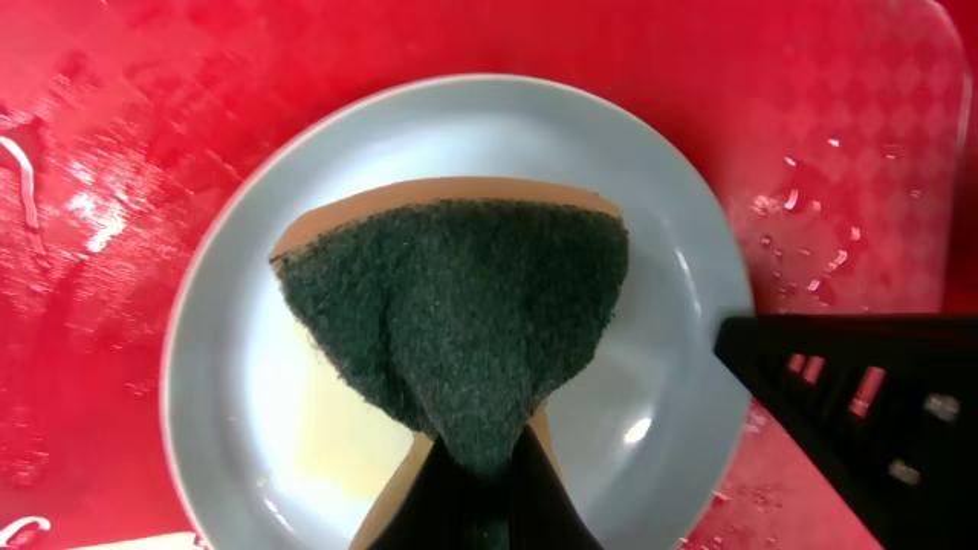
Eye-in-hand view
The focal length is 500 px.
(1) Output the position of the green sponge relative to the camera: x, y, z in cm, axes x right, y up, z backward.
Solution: [-0.6, -0.2, -7.5]
